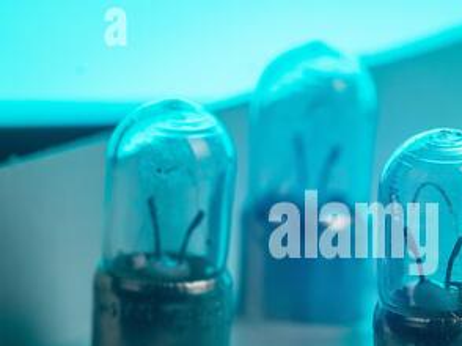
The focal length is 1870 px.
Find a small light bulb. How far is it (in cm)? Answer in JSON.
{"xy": [443, 287], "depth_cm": 11.9}
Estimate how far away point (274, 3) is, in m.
0.15
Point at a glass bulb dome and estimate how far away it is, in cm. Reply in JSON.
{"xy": [454, 230], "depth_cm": 12.3}
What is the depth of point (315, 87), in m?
0.14
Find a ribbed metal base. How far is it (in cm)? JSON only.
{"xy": [161, 331], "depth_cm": 12.2}
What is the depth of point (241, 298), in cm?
14.4
